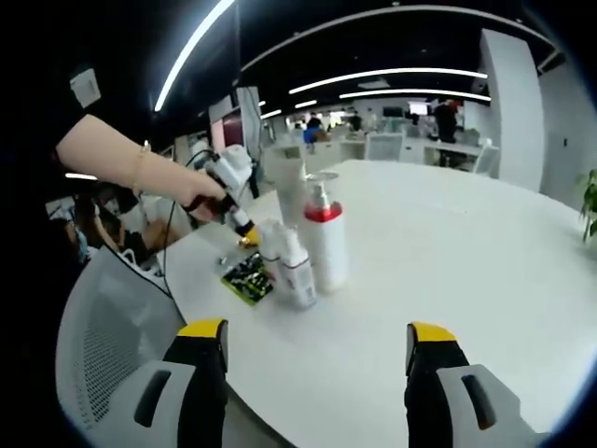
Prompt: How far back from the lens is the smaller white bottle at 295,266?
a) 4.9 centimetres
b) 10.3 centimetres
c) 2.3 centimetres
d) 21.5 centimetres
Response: d)

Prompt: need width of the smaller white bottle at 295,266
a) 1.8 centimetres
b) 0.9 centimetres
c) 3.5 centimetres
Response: c)

